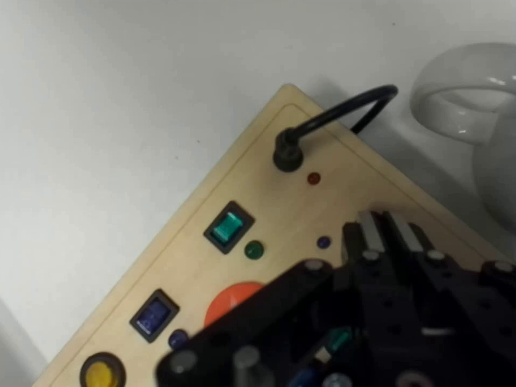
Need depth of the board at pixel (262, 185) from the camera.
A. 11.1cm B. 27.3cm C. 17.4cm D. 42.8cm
C.
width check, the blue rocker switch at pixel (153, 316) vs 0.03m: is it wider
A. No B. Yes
A.
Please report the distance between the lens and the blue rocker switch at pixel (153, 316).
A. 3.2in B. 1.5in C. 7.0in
C.
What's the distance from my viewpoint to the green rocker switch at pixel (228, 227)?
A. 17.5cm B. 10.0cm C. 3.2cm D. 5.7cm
A.
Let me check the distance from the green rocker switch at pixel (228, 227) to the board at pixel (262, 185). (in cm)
2.4cm
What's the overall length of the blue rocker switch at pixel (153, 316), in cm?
2.1cm
